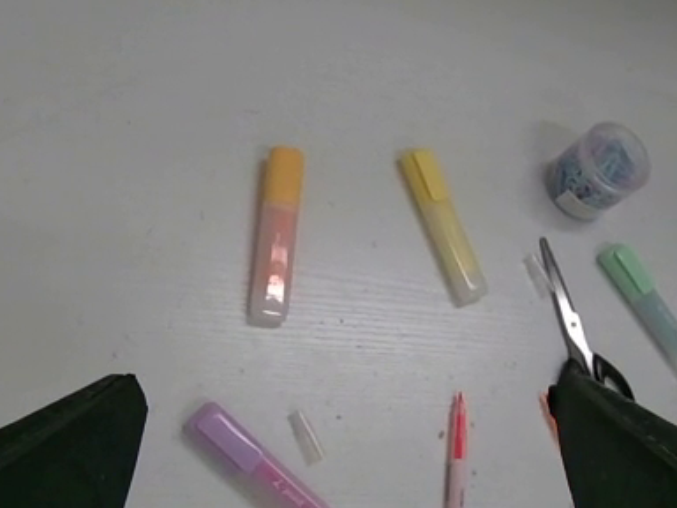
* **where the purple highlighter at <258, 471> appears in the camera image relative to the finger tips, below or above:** below
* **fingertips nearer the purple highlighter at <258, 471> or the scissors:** purple highlighter
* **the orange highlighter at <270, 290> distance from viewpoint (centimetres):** 42.8
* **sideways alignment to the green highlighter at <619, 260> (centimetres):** 19.5 to the right
